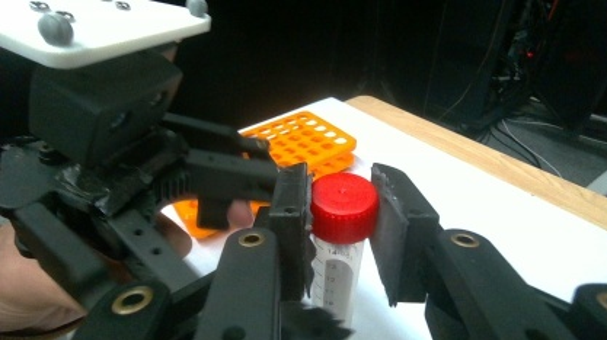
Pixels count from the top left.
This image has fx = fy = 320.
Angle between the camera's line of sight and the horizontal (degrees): 36°
